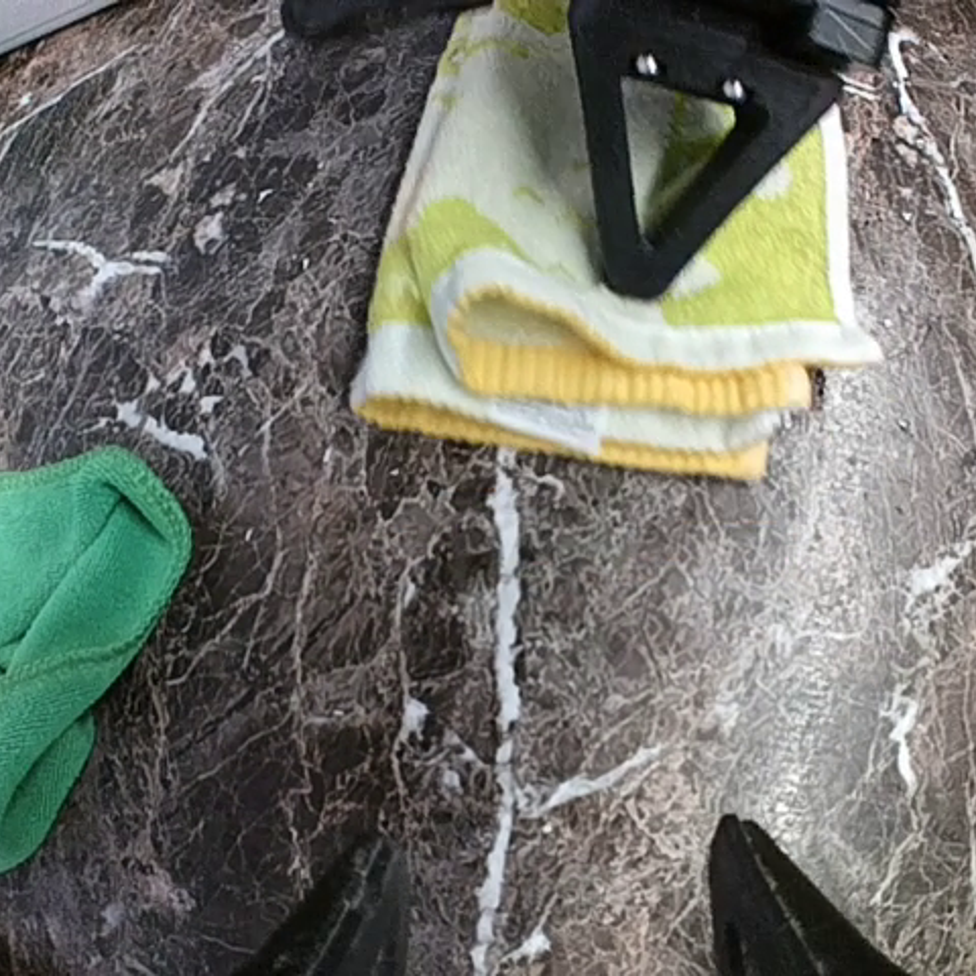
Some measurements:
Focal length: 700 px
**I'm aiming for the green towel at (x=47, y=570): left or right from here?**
Left

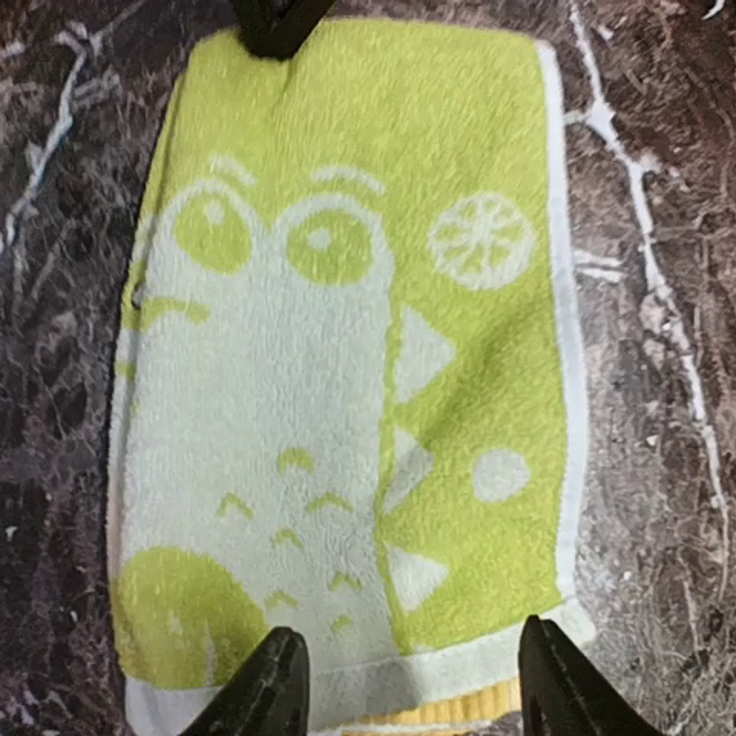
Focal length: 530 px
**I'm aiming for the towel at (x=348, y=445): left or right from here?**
Left

